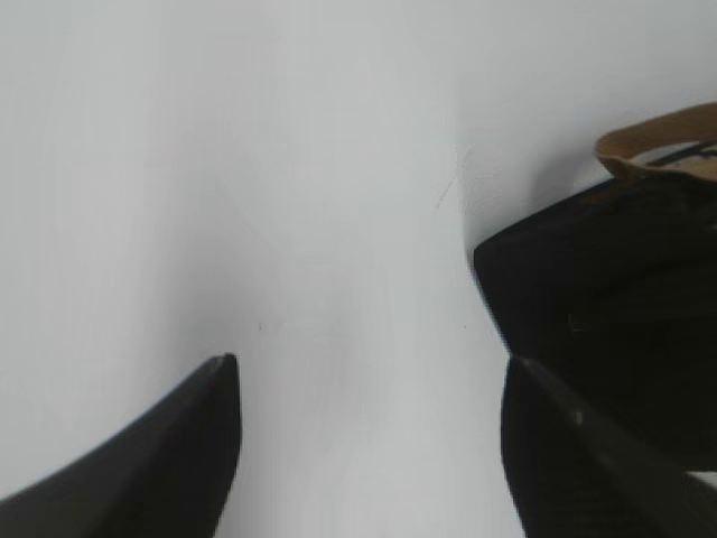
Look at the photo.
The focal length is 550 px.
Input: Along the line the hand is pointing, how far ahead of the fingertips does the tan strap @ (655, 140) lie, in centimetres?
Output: 28.4 cm
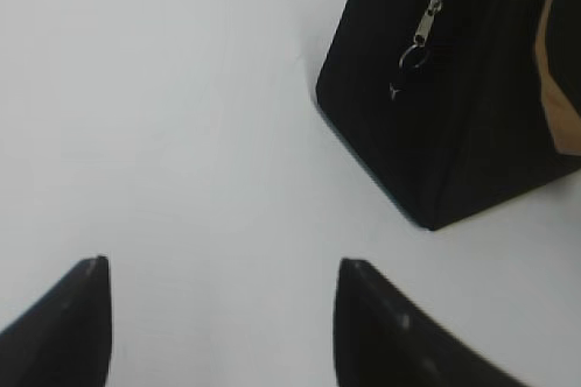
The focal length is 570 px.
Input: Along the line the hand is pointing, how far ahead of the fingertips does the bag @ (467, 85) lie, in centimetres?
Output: 23.5 cm
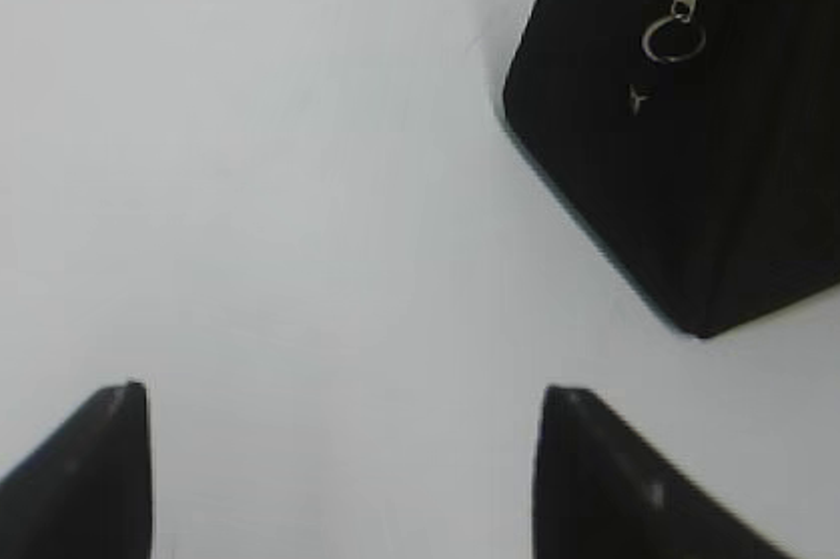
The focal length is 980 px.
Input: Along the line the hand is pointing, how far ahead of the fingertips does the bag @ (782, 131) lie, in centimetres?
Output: 23.6 cm
